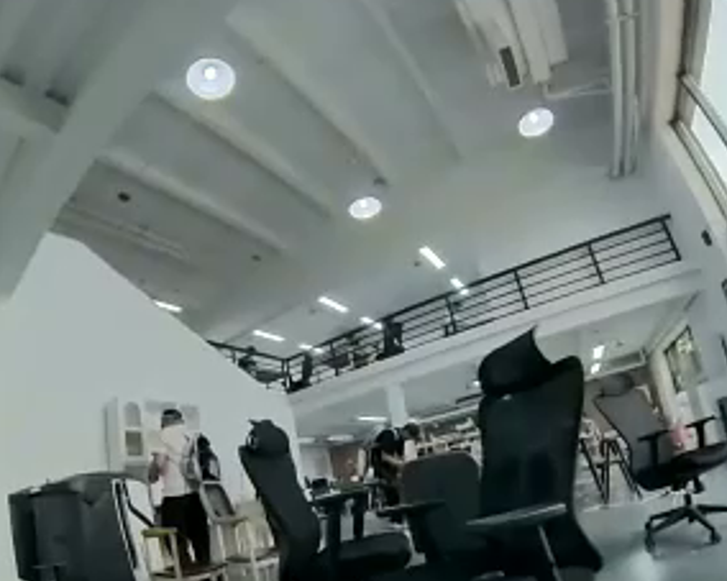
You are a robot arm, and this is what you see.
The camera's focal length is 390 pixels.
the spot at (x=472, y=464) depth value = 1.26 meters.
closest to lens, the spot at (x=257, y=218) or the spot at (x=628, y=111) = The spot at (x=628, y=111).
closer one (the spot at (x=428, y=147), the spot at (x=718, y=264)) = The spot at (x=718, y=264).
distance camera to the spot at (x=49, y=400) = 2.57 meters.
